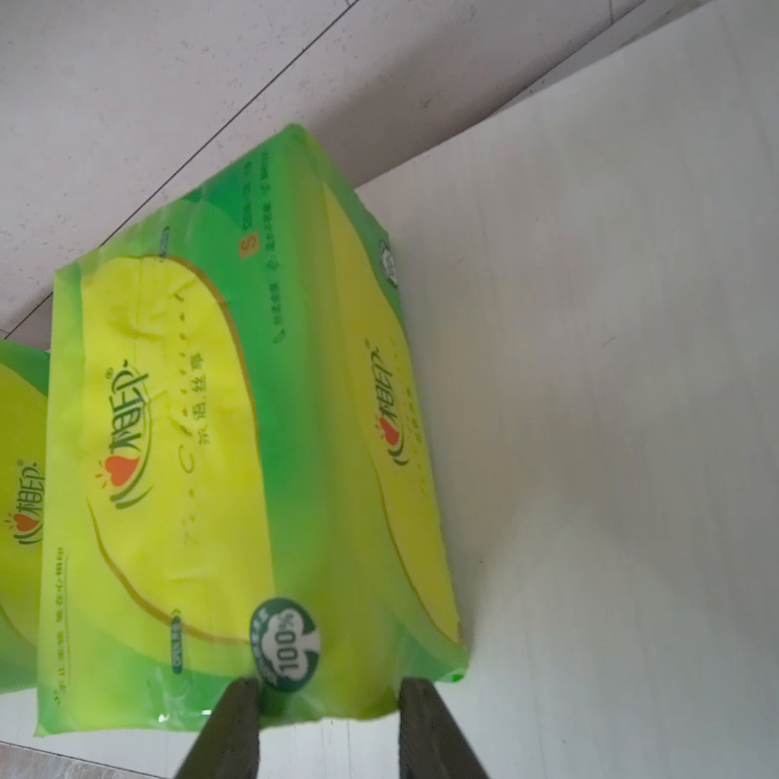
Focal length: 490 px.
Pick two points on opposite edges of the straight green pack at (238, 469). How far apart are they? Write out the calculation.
Real size ≈ 11.1 cm
Opposite edges: (220, 173), (252, 676)
Size in pixels = sqrt((252 - 220)^2 + (676 - 173)^2) = 504 px
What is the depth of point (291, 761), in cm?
15.4
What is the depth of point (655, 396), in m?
0.121
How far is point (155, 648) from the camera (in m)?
0.103
